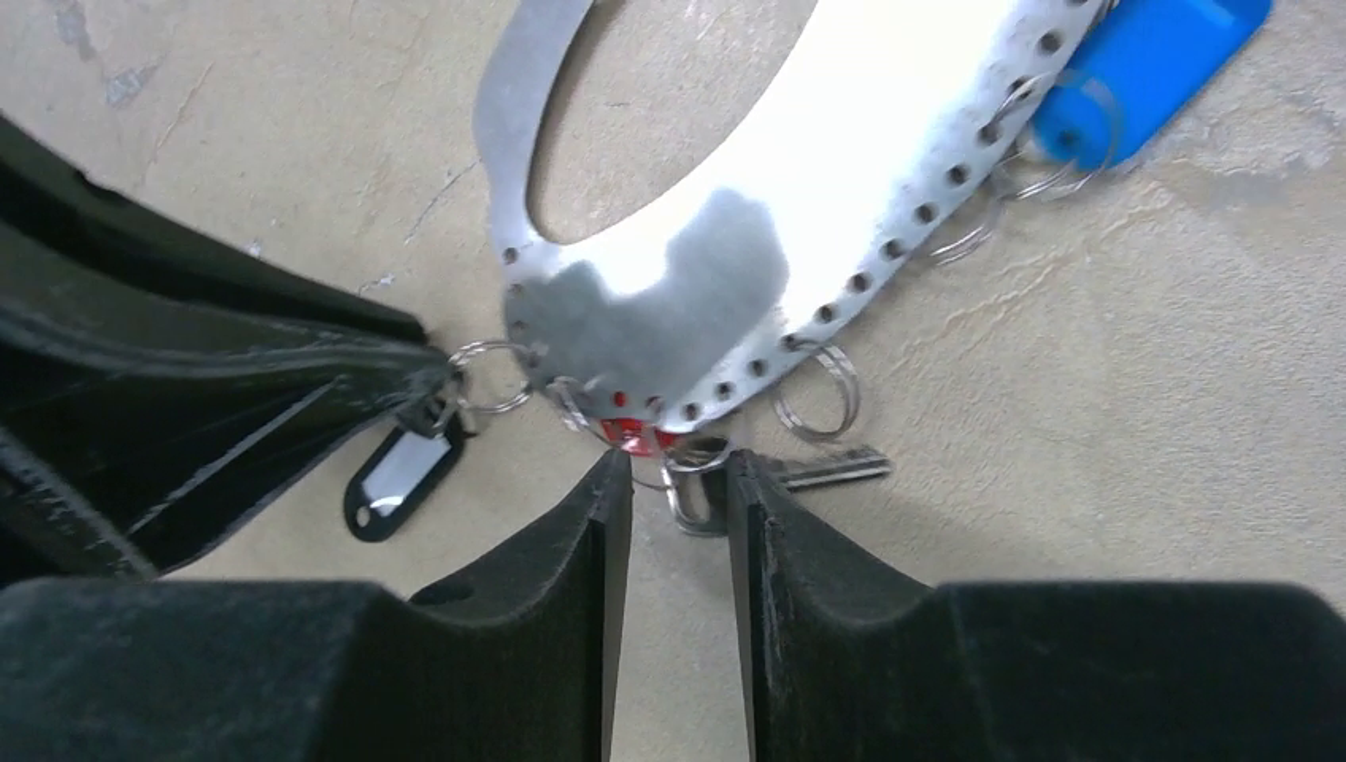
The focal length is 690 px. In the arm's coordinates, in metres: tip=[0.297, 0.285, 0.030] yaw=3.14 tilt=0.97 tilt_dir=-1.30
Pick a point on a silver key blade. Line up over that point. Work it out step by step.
Silver key blade: pixel (818, 467)
Spot straight below the gripper: (705, 457)
Offset right in the picture ≈ 0.026 m
Offset up in the picture ≈ -0.002 m
Picture right, in the arm's axes = (cos(yaw), sin(yaw)) = (cos(3.14), sin(3.14)) = (-1.000, 0.002)
Picture up, in the arm's axes = (-sin(yaw), cos(yaw)) = (-0.002, -1.000)
Move = offset right * picture right + offset up * picture up = 0.026 * (-1.000, 0.002) + (-0.002) * (-0.002, -1.000) = (-0.026, 0.002) m
Target = tip + move = (0.297, 0.285) + (-0.026, 0.002) = (0.271, 0.287) m
Length of the move = sqrt((-0.026)^2 + 0.002^2) = 0.026 m
Lined up to begin with (within 0.02 m)? 0.026 >= 0.02, so no
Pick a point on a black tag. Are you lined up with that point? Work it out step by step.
Black tag: pixel (403, 470)
Spot straight below the gripper: (705, 457)
Offset right in the picture ≈ -0.089 m
Offset up in the picture ≈ -0.006 m
Picture right, in the arm's axes = (cos(yaw), sin(yaw)) = (cos(3.14), sin(3.14)) = (-1.000, 0.002)
Picture up, in the arm's axes = (-sin(yaw), cos(yaw)) = (-0.002, -1.000)
Move = offset right * picture right + offset up * picture up = -0.089 * (-1.000, 0.002) + (-0.006) * (-0.002, -1.000) = (0.089, 0.006) m
Target = tip + move = (0.297, 0.285) + (0.089, 0.006) = (0.386, 0.291) m
Length of the move = sqrt(0.089^2 + 0.006^2) = 0.089 m
Lined up (within 0.02 m)? 0.089 >= 0.02, so no
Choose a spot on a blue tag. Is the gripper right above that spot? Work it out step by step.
Blue tag: pixel (1148, 64)
Spot straight below the gripper: (705, 457)
Offset right in the picture ≈ 0.090 m
Offset up in the picture ≈ 0.075 m
Picture right, in the arm's axes = (cos(yaw), sin(yaw)) = (cos(3.14), sin(3.14)) = (-1.000, 0.002)
Picture up, in the arm's axes = (-sin(yaw), cos(yaw)) = (-0.002, -1.000)
Move = offset right * picture right + offset up * picture up = 0.090 * (-1.000, 0.002) + 0.075 * (-0.002, -1.000) = (-0.090, -0.075) m
Target = tip + move = (0.297, 0.285) + (-0.090, -0.075) = (0.207, 0.210) m
Length of the move = sqrt((-0.090)^2 + (-0.075)^2) = 0.117 m
Lined up (within 0.02 m)? 0.117 >= 0.02, so no
